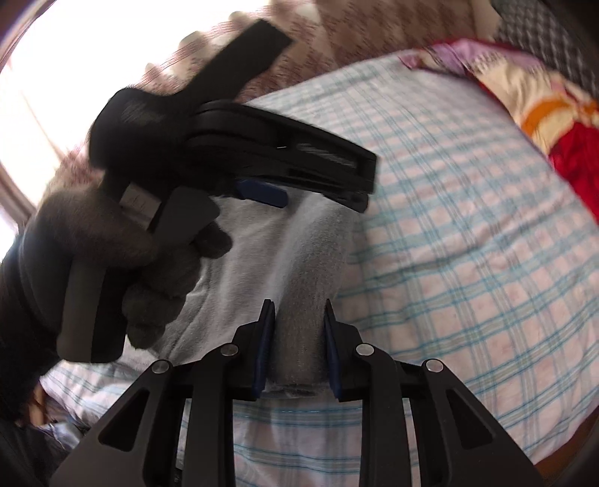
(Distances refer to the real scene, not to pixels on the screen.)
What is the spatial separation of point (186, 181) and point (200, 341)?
6.04 inches

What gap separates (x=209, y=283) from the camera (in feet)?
0.797

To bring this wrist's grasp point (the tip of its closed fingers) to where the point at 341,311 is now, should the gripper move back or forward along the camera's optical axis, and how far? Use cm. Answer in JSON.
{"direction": "forward", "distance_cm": 4.4}

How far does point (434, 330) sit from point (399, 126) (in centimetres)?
28.2

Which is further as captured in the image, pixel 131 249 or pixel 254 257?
pixel 254 257

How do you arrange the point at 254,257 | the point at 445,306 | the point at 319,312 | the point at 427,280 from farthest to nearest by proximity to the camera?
the point at 254,257
the point at 427,280
the point at 445,306
the point at 319,312

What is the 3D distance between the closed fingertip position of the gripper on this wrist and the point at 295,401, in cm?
6.7

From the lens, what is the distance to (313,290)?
0.119m

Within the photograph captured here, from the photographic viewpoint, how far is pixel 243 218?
0.273 metres

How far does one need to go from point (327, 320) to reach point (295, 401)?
7.6 centimetres

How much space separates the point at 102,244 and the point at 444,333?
0.641 ft

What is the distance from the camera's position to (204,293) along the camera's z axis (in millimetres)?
235

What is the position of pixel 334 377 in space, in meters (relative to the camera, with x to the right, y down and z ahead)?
(0.013, 0.045, 0.071)

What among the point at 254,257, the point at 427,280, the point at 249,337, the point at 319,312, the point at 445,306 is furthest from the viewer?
the point at 254,257

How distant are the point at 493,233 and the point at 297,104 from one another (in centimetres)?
47.2

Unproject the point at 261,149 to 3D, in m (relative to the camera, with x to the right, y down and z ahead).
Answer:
(-0.013, -0.037, 0.081)

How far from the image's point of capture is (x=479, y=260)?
0.144 meters

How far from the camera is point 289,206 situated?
247mm

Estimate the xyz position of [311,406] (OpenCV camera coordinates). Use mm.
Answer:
(9, 103, 124)

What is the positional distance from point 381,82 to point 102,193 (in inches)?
21.62

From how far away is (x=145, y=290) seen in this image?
0.307 ft

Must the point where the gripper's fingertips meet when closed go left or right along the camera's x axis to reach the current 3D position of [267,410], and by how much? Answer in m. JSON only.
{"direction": "left", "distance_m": 0.022}

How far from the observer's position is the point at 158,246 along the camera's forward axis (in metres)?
0.093

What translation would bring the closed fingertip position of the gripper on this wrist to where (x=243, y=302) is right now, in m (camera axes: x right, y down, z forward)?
(-0.051, 0.016, 0.080)

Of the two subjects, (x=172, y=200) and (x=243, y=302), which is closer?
(x=172, y=200)

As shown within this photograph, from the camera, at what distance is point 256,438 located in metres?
0.121

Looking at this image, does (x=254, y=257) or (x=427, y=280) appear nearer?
(x=427, y=280)
